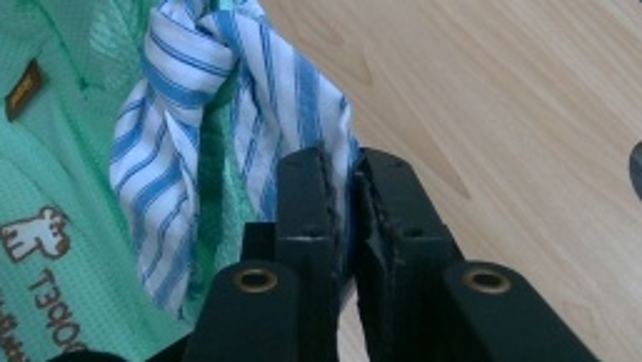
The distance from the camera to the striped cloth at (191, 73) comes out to 9 centimeters.
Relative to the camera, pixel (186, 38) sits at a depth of 9 centimeters.
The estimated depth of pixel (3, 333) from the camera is 18 centimeters.
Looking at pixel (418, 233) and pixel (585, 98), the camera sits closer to pixel (418, 233).
